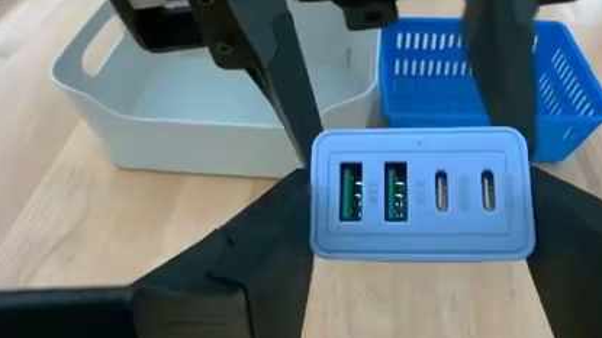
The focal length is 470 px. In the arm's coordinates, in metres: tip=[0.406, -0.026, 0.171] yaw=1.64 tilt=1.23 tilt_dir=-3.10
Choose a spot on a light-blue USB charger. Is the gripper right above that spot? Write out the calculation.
Light-blue USB charger: pixel (424, 193)
Spot straight below the gripper: (412, 183)
Error right in the picture ≈ 0.000 m
Error up in the picture ≈ -0.011 m
Picture right, in the arm's axes = (cos(yaw), sin(yaw)) = (cos(1.64), sin(1.64)) = (-0.069, 0.998)
Picture up, in the arm's axes = (-sin(yaw), cos(yaw)) = (-0.998, -0.069)
Move = error right × picture right + error up × picture up = 0.000 × (-0.069, 0.998) + (-0.011) × (-0.998, -0.069) = (0.011, 0.001) m
New position = tip + move = (0.406, -0.026) + (0.011, 0.001) = (0.417, -0.025) m
Length of the move = √(0.011² + 0.001²) = 0.011 m
Lined up (within 0.02 m)? 0.011 < 0.02, so yes
